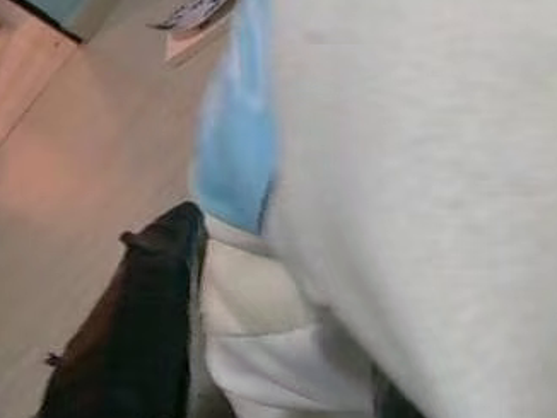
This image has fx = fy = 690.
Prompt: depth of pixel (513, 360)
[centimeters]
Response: 7.0

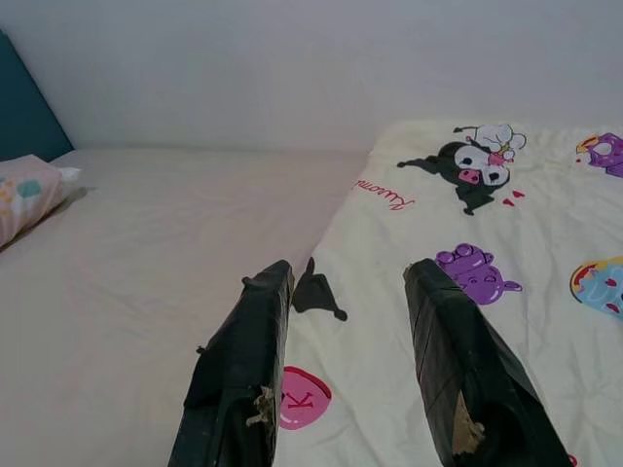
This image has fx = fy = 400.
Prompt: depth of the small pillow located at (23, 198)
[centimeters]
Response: 95.6

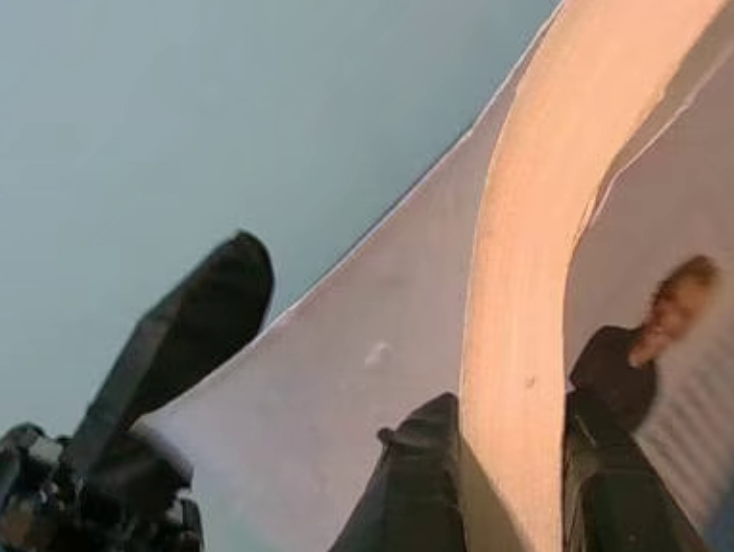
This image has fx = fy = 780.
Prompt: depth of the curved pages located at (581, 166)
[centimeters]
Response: 9.2

